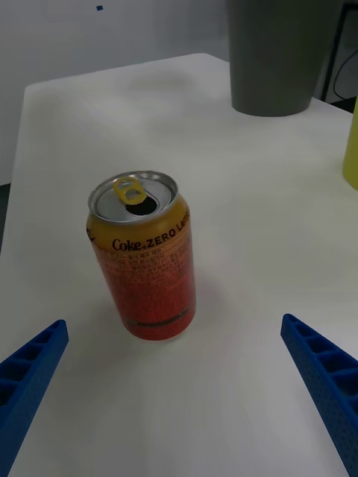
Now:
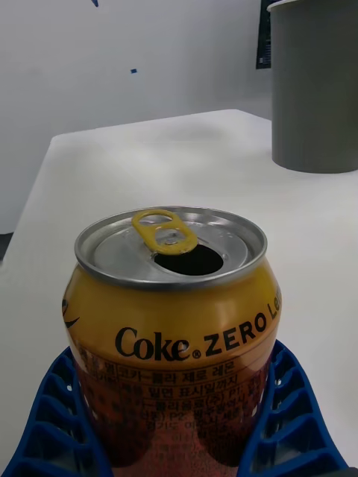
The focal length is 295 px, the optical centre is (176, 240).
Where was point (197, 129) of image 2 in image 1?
[165, 76]
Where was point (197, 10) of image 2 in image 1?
out of view
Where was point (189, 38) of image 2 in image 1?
out of view
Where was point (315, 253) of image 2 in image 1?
[252, 179]
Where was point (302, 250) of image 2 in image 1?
[242, 178]
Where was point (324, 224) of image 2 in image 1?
[263, 158]
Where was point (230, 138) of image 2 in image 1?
[196, 84]
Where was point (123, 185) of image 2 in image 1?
[100, 133]
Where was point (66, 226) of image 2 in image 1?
[56, 170]
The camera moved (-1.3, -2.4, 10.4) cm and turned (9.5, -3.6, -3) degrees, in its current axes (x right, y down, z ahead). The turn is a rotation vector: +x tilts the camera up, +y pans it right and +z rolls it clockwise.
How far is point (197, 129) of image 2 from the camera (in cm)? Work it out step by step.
In image 1: (165, 76)
Lens distortion: small
Without the rotation = (165, 76) rotated by (-9.5, 3.6, 3) degrees = (190, 135)
Parallax in x = 190 − 197 = -7 px, too small to triangulate
Estimated depth ≈ 84.7 cm
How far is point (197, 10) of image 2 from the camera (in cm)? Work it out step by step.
In image 1: out of view, so can't triangulate
Estimated depth ≈ 136.7 cm
